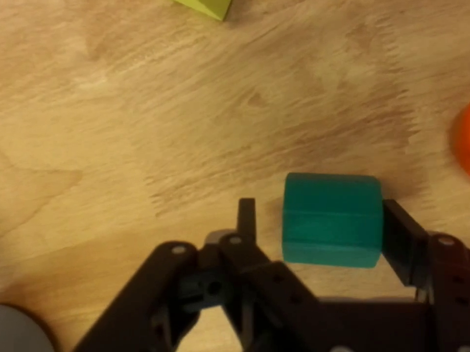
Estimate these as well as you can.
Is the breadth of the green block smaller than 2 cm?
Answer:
nope
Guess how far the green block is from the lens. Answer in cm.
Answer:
13.8
